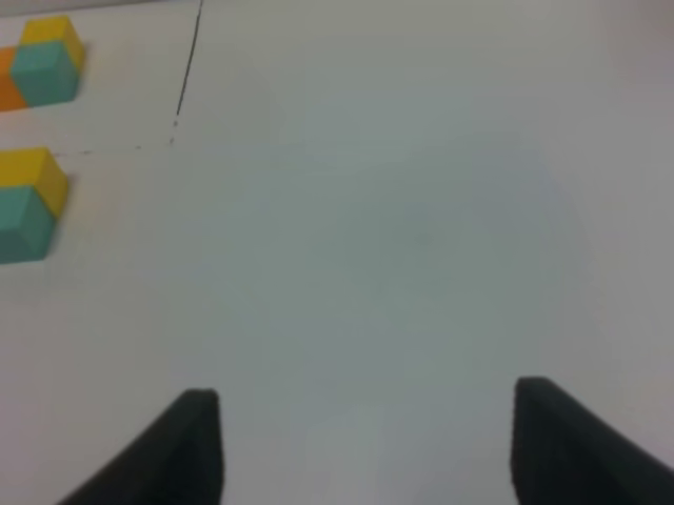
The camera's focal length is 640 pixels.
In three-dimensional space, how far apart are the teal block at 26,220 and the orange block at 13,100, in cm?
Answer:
Best guess: 16.7cm.
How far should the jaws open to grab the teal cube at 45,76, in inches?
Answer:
I'd put it at 2.0in.
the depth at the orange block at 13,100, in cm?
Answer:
Close to 53.4cm.
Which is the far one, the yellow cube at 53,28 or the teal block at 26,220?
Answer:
The yellow cube, it's more distant.
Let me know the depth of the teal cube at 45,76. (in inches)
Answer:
Roughly 20.5in from the viewpoint.
